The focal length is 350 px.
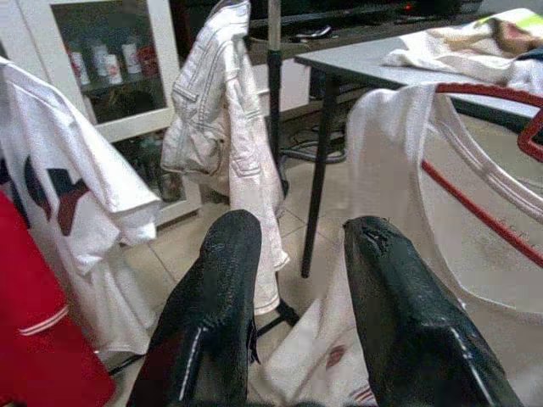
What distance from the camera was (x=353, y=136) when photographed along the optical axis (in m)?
0.355

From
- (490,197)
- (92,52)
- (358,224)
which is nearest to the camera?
(358,224)

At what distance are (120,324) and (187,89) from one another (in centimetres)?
41.9

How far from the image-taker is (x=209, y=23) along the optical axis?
49.7 centimetres

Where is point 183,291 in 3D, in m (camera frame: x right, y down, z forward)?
(-0.017, 0.017, 0.066)

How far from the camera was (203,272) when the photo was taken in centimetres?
6.9

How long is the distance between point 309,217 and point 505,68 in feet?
1.791

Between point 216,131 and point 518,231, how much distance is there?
1.391 ft

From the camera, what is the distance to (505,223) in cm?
27.8

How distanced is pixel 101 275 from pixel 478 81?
698mm

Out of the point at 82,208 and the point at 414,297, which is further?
the point at 82,208

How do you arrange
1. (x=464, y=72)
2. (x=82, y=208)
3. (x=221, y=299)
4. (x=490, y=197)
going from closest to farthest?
(x=221, y=299)
(x=490, y=197)
(x=82, y=208)
(x=464, y=72)

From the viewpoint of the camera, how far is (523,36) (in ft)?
1.979

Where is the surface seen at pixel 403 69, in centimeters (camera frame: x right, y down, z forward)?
(24.6, -25.4, 64.8)

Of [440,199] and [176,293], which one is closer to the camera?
[176,293]

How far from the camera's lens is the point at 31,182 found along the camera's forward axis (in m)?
0.419

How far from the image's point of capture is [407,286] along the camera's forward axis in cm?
6.5

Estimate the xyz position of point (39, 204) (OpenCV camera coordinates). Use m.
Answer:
(-0.298, 0.001, 0.436)

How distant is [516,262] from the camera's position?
278 millimetres

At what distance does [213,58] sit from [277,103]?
22.9 cm

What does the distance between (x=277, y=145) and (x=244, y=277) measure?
0.708m

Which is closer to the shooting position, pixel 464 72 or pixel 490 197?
pixel 490 197

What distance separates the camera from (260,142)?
64.4cm
